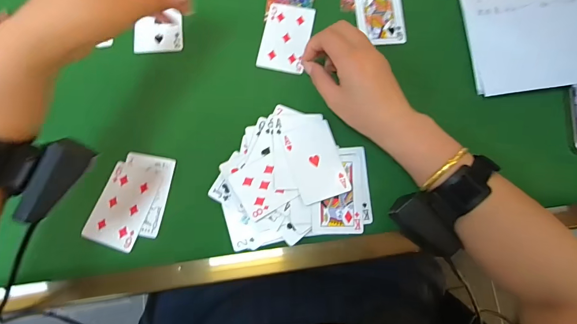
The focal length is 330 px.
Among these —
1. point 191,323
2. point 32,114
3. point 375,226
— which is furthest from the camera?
point 191,323

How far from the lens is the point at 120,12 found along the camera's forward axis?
28.8 cm

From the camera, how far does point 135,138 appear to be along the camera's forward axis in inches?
16.14

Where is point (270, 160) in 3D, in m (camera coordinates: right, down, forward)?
(-0.019, -0.001, 0.372)

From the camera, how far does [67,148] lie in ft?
0.914

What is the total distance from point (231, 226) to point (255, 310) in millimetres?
121

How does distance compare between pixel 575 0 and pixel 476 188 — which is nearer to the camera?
pixel 476 188

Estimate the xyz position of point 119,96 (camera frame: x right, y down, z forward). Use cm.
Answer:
(-19.4, -7.6, 40.6)

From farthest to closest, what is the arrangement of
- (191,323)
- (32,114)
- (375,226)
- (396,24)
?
1. (191,323)
2. (396,24)
3. (375,226)
4. (32,114)

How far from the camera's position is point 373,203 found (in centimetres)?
36.3

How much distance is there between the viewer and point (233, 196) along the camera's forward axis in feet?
1.209

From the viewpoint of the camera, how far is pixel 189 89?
0.426m

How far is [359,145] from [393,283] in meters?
0.218

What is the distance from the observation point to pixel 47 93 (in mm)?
280

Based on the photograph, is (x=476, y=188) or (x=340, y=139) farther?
(x=340, y=139)

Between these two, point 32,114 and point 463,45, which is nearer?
point 32,114

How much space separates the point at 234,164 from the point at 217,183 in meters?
0.028

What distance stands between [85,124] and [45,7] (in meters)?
0.161

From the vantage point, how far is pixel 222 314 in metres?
0.431

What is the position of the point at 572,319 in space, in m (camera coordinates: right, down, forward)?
(0.231, 0.128, 0.252)

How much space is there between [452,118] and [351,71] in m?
0.167

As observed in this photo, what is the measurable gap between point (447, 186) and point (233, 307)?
0.297 m

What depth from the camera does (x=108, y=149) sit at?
15.67 inches
